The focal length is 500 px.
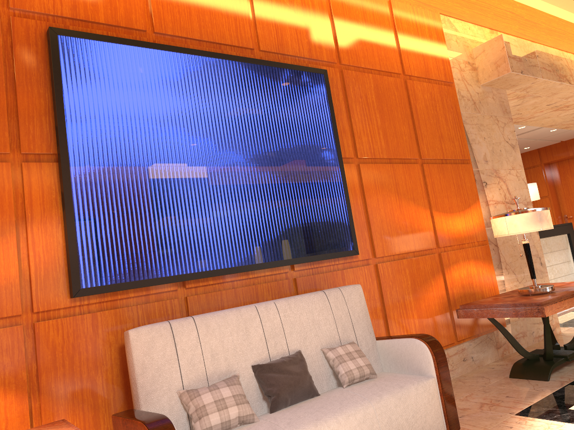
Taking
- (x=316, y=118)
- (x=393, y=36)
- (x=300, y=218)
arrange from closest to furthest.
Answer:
(x=300, y=218), (x=316, y=118), (x=393, y=36)

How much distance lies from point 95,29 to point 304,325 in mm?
2123

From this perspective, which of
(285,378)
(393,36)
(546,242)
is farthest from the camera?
(546,242)

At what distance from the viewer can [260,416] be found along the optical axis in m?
2.53

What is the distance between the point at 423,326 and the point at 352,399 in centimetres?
158

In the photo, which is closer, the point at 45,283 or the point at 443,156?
the point at 45,283

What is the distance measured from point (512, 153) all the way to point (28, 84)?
189 inches

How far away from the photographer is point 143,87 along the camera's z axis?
2932 millimetres

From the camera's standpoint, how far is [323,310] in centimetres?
307

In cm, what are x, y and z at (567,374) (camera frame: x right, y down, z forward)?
(212, 136, 376)

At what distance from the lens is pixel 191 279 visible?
9.34 ft

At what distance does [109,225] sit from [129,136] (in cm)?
52

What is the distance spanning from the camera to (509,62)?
16.8 ft

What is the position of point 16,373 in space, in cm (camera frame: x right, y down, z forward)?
(-126, 83, 231)

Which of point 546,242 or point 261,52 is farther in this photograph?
point 546,242

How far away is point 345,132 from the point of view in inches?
155

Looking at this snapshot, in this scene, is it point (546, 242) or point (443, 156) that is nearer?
point (443, 156)

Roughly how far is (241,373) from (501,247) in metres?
3.37

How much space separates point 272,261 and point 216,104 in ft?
3.54

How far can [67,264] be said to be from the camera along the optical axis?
2529 mm

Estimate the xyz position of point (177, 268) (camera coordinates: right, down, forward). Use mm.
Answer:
(-622, 416, 2818)

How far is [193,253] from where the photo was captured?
114 inches

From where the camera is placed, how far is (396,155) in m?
4.24
